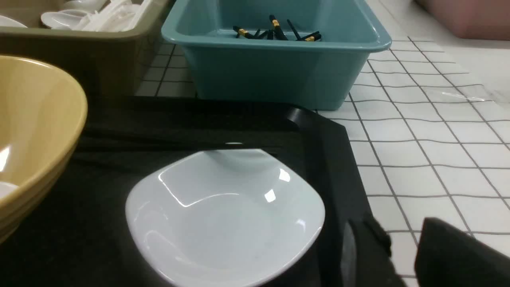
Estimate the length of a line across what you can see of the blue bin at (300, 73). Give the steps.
Actual size ≈ 17.8 cm
Edges: (185, 55), (368, 55)
Size in pixels = 368 - 185 = 183 px
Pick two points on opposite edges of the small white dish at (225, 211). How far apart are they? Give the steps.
Actual size ≈ 13.3 cm
Edges: (126, 218), (324, 218)
Size in pixels = 324 - 126 = 198 px
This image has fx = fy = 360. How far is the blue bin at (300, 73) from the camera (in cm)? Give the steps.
Depth = focal length * actual size / size in pixels = 360 * 17.8 / 183 = 35.0 cm
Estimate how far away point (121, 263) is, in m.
0.249
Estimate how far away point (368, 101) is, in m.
0.438
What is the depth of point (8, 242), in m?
0.264
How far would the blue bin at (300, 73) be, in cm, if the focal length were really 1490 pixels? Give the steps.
Depth = focal length * actual size / size in pixels = 1490 * 17.8 / 183 = 144.9 cm
